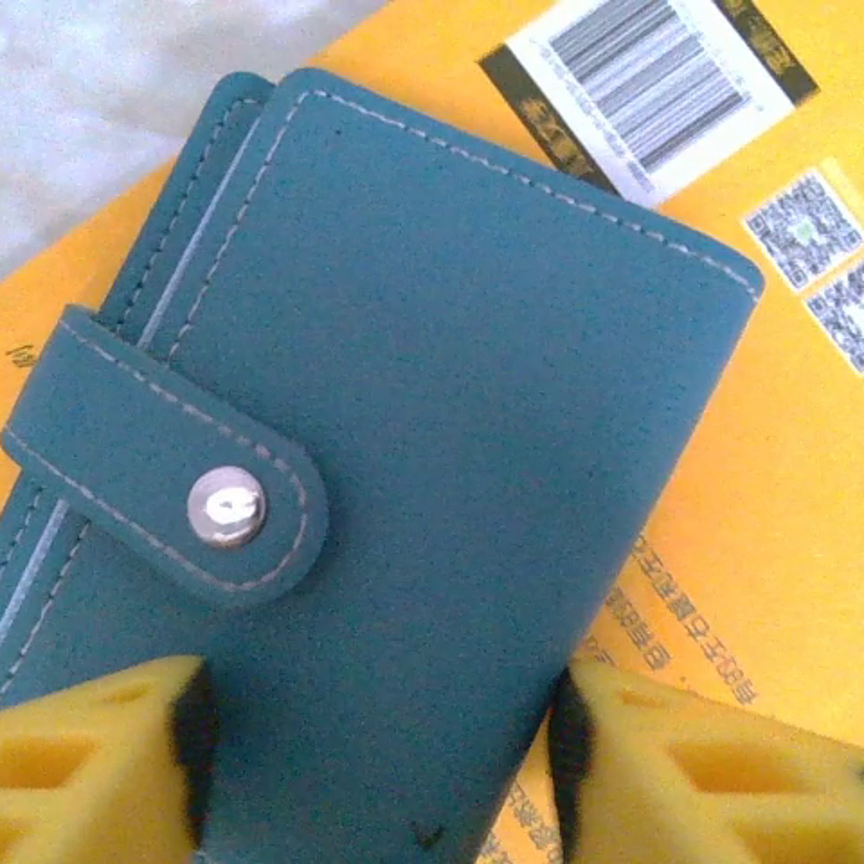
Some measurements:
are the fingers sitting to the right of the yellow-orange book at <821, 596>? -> no
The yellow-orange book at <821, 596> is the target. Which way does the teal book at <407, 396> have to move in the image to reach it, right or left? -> right
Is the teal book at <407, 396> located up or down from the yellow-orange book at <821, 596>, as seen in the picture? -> up
